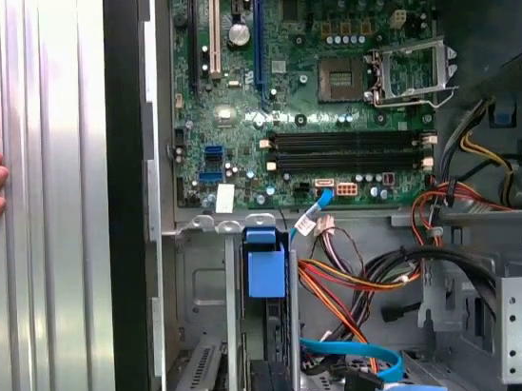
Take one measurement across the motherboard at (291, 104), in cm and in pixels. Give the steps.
Physical size ≈ 24.6 cm
Opposite edges: (173, 104), (432, 104)
Apparent size = 432 - 173 = 259 px
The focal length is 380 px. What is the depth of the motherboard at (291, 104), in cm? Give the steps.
Depth = focal length × physical size / apparent size = 380 × 24.6 / 259 = 36.1 cm
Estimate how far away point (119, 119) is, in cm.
20.4
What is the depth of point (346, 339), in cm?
30.6
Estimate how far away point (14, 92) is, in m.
0.383
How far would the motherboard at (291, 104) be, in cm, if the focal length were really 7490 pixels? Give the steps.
Depth = focal length × physical size / apparent size = 7490 × 24.6 / 259 = 711.4 cm
